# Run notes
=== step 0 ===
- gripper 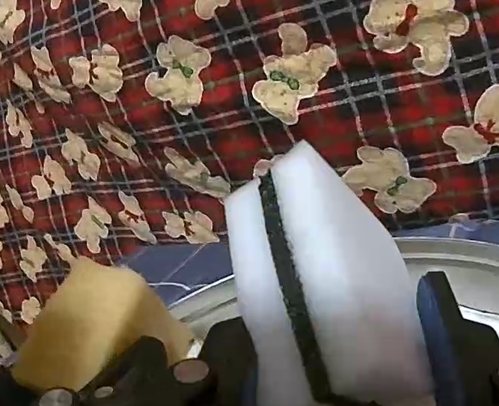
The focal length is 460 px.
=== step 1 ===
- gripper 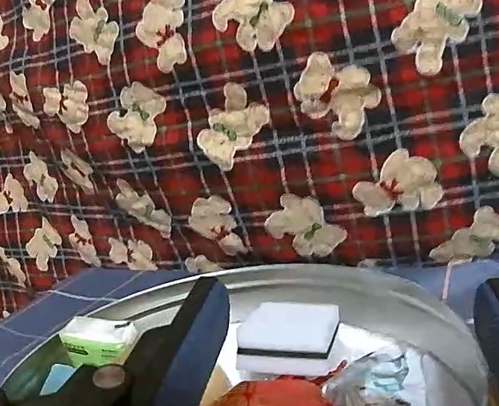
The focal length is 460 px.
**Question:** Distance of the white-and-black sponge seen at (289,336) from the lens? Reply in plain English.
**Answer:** About 263 mm from the camera.

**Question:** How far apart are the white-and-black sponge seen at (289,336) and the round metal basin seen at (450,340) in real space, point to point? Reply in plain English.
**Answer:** Roughly 92 mm.

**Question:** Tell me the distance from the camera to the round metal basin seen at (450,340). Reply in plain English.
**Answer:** 225 mm, roughly.

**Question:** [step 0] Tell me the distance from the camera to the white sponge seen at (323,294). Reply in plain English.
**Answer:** Estimated at 92 mm.

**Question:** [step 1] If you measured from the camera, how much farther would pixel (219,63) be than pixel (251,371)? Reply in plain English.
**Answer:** 143 mm, approximately.

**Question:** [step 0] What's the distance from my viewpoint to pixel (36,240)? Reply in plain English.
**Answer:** 704 mm.

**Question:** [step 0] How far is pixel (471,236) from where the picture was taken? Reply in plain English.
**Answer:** 337 mm or so.

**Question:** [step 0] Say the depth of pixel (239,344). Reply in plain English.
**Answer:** 94 mm, roughly.

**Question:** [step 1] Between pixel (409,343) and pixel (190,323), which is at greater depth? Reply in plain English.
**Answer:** Looks like pixel (409,343).

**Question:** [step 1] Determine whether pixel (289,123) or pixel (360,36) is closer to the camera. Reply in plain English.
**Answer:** Pixel (360,36) is closer to the camera.

